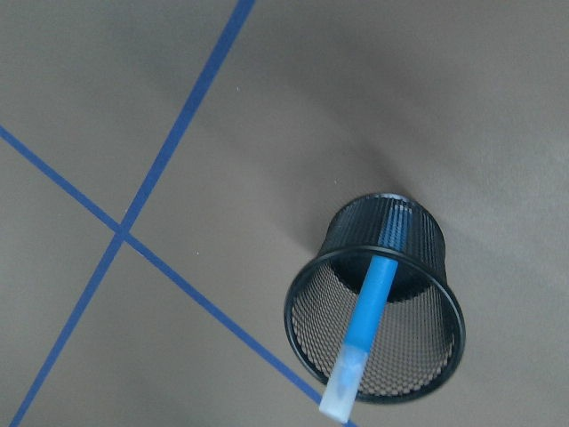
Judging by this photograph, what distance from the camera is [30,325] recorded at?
44.7 centimetres

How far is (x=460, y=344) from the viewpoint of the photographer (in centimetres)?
19.5

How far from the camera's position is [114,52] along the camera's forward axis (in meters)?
0.309

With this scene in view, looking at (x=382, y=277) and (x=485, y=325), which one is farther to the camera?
(x=485, y=325)

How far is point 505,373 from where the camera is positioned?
0.300 meters

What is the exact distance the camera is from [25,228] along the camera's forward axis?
0.399m

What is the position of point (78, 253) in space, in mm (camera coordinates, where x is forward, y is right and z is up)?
(390, -196, -40)

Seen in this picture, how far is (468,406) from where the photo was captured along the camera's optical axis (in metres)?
0.318

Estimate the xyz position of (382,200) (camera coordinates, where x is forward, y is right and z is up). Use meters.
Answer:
(0.271, 0.065, 0.008)

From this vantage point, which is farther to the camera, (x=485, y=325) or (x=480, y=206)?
(x=485, y=325)

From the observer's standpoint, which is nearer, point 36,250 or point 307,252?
point 307,252

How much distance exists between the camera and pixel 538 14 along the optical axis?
0.738 ft

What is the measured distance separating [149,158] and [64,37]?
112mm

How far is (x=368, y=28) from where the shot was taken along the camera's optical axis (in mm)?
252

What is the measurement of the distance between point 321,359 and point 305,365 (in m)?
0.013

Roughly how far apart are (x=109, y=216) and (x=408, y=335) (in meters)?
0.266

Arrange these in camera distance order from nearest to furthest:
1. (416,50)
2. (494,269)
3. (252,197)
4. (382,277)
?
(382,277)
(416,50)
(494,269)
(252,197)

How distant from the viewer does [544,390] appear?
0.295 meters

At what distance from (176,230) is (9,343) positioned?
291 millimetres

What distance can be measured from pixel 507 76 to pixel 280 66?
5.48 inches

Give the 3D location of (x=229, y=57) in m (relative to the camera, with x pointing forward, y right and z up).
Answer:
(0.284, -0.038, 0.107)

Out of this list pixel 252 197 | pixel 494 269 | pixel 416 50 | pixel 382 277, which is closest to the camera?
pixel 382 277

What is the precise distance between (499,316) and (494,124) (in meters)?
0.134
